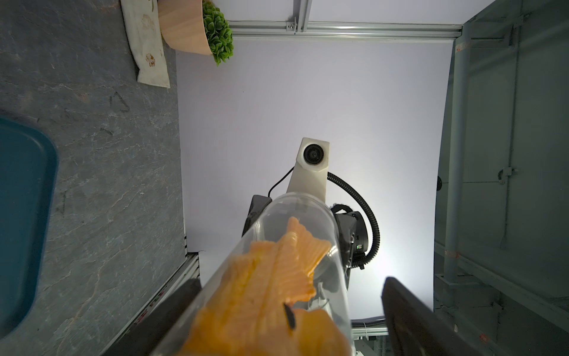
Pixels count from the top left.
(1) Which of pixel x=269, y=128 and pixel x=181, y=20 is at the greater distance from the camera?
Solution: pixel x=269, y=128
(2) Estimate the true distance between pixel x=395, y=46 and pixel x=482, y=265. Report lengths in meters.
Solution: 2.33
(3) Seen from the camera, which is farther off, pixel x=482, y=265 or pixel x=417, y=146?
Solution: pixel x=482, y=265
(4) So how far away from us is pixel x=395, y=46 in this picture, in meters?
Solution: 0.68
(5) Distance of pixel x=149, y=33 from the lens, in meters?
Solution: 0.45
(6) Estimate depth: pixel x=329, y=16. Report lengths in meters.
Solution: 0.60
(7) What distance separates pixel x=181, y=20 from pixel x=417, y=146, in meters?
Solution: 0.81
